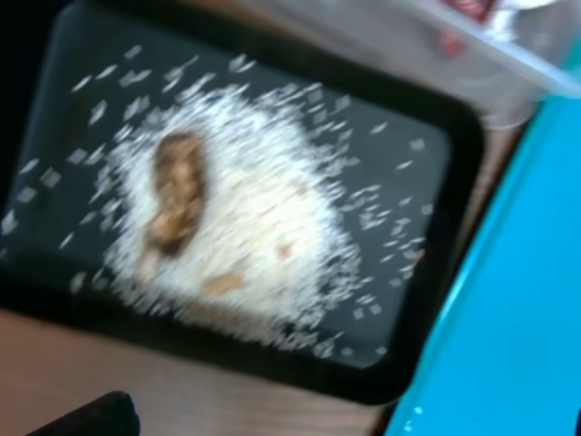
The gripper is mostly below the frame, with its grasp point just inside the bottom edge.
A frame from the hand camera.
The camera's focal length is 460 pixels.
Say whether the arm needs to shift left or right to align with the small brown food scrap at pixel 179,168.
left
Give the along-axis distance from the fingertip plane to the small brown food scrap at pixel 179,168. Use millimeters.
179
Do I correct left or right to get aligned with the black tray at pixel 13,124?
left
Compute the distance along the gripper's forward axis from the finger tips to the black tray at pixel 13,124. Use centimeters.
19.2
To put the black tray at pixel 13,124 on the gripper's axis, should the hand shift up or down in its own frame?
up
